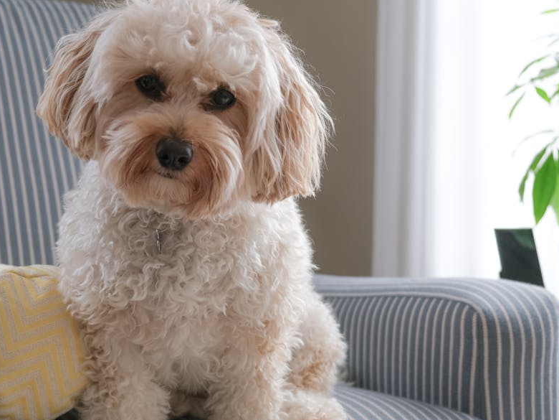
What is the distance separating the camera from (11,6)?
199 centimetres

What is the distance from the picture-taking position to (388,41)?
2424mm

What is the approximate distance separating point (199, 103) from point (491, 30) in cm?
137

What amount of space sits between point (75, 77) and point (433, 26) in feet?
4.46

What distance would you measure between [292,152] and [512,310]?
0.52 meters

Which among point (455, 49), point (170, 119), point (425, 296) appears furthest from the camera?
point (455, 49)

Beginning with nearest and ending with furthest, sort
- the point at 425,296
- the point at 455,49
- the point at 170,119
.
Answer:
the point at 170,119 < the point at 425,296 < the point at 455,49

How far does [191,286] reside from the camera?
1.21 m

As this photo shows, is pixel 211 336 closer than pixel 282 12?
Yes

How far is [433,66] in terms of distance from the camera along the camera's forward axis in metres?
2.34

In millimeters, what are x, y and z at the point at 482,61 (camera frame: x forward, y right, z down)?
(2304, 531, -388)

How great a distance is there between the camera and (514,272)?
2.04 metres

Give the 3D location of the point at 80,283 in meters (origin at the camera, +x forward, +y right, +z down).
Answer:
(1.23, -0.28, 0.10)

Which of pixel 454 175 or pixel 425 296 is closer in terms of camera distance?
pixel 425 296

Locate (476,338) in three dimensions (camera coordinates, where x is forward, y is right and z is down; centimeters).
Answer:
(145, 33, 21)

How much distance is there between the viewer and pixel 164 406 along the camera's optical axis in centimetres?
127

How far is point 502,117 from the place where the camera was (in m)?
2.33

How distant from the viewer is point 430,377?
1532 millimetres

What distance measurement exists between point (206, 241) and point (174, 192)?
12 centimetres

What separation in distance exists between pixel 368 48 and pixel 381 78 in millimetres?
168

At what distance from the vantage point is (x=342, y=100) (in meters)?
2.65

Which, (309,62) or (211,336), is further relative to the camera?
(309,62)

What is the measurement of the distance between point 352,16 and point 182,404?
1528mm
